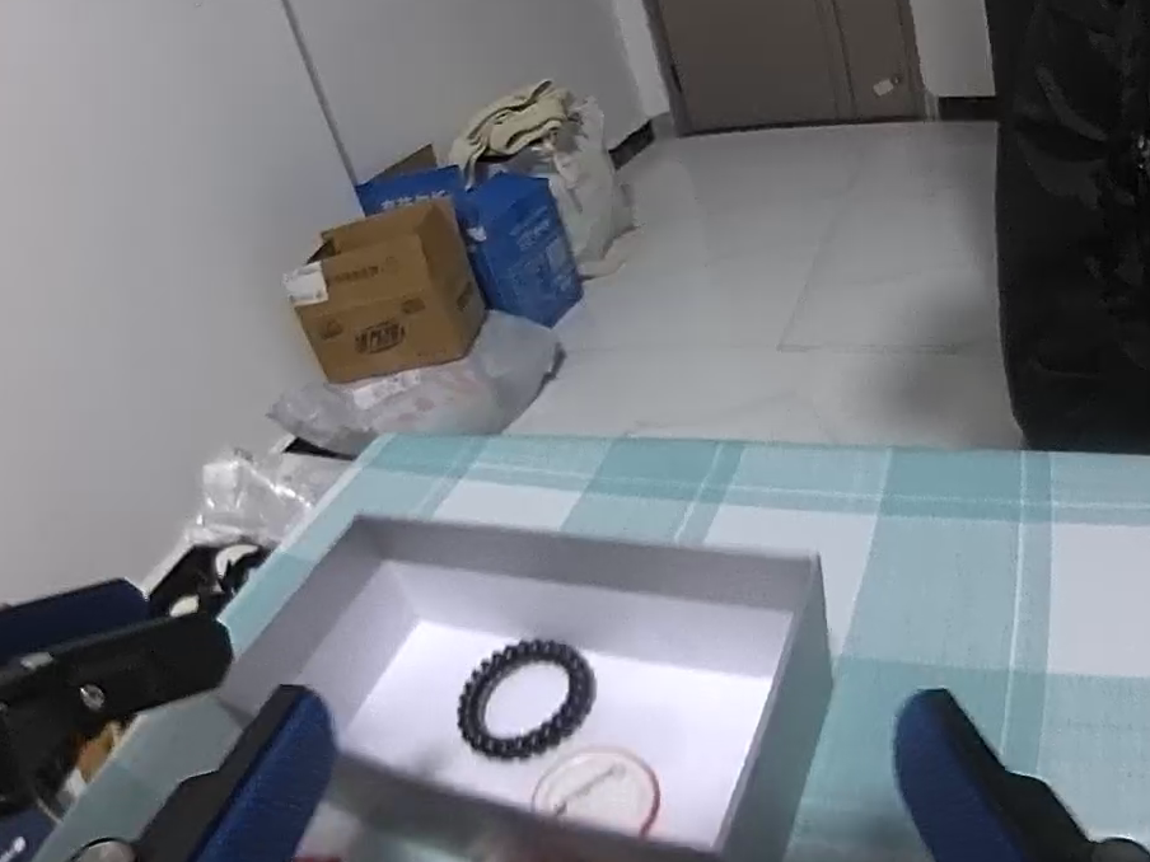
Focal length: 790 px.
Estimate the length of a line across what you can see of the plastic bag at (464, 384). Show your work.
Actual size: about 44.5 cm
Edge pixels: (313, 443), (559, 347)
Size in pixels = sqrt((559 - 313)^2 + (443 - 347)^2) = 264 px
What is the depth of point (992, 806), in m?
0.076
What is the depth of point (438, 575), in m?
0.300
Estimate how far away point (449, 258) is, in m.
1.202
